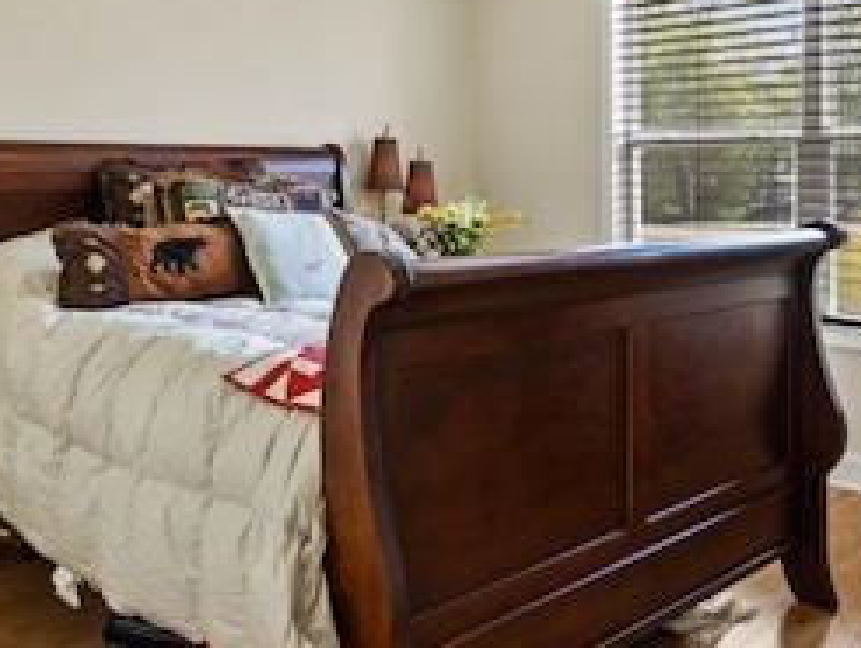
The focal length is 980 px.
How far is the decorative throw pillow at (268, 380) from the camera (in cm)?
185.3
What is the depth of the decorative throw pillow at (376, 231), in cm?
341.0
